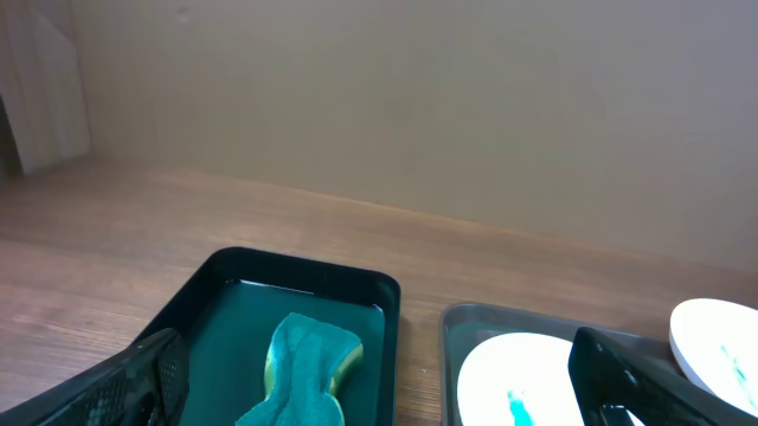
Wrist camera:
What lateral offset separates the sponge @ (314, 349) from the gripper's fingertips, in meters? My estimate is 0.049 meters left.
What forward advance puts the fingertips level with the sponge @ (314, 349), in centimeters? Close to 14.4 centimeters.
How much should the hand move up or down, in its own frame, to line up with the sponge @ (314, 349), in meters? Go 0.147 meters down.
